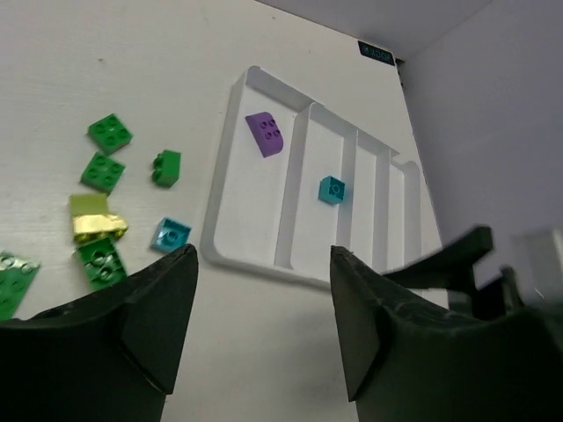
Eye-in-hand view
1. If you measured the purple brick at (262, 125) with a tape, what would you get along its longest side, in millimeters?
approx. 61 millimeters
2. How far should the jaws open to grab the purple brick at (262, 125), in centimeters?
approx. 3.5 centimeters
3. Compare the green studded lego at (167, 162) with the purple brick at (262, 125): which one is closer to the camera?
the green studded lego
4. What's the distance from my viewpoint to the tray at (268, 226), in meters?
approx. 0.466 meters
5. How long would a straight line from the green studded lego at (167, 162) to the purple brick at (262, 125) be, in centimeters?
approx. 15.2 centimeters
